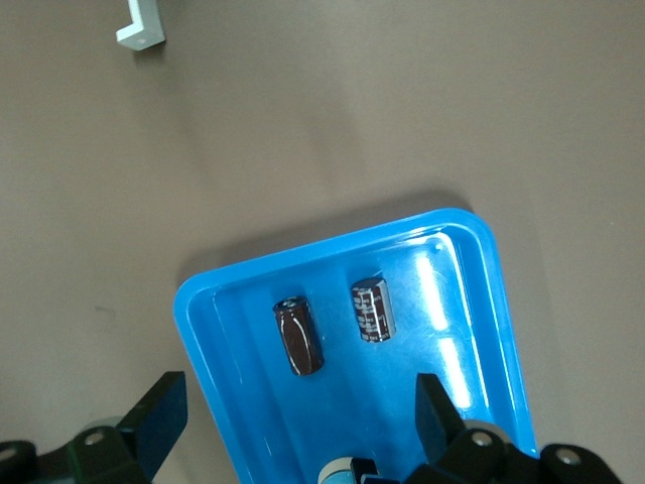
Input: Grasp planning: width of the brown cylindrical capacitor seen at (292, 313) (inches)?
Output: Roughly 1.1 inches.
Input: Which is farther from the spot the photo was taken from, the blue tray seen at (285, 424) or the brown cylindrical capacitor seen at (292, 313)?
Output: The blue tray is deeper.
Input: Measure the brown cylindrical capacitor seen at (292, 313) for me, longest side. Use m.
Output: Approximately 0.065 meters.
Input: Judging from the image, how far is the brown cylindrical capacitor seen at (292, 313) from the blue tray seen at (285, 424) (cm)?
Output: Roughly 12.9 centimeters.
